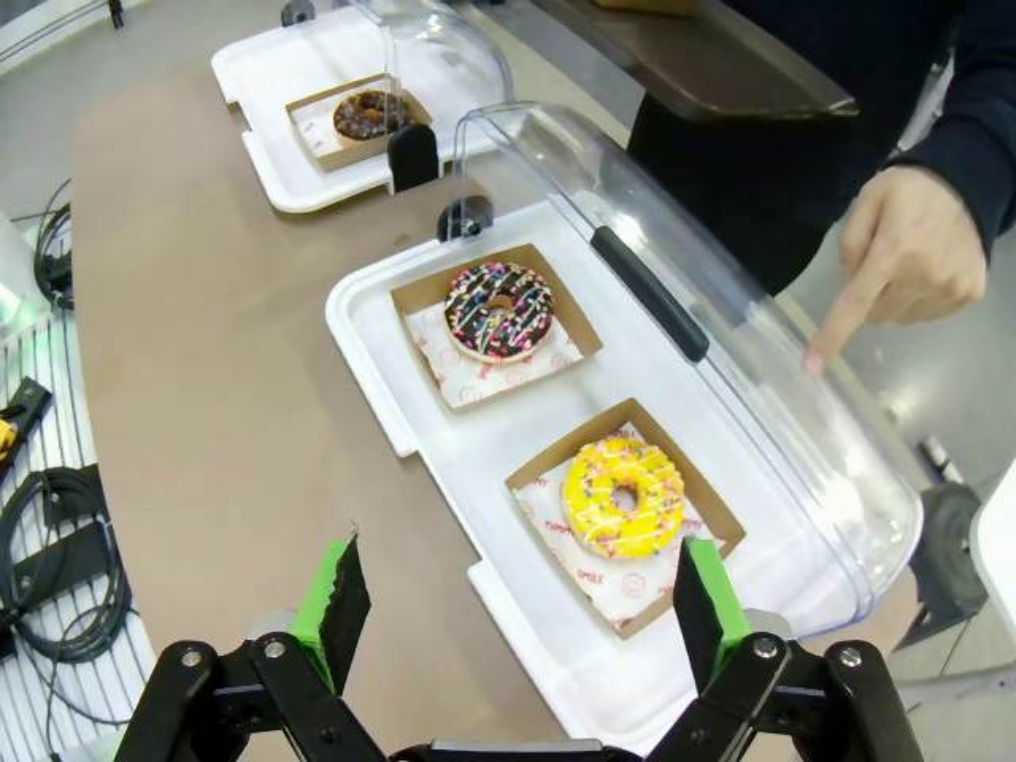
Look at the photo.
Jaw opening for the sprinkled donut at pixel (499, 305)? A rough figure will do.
about 90 millimeters
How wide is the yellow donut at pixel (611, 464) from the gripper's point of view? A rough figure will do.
about 89 millimeters
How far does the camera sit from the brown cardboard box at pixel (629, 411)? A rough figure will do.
about 454 millimeters
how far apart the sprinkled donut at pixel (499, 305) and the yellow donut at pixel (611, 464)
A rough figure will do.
about 168 millimeters
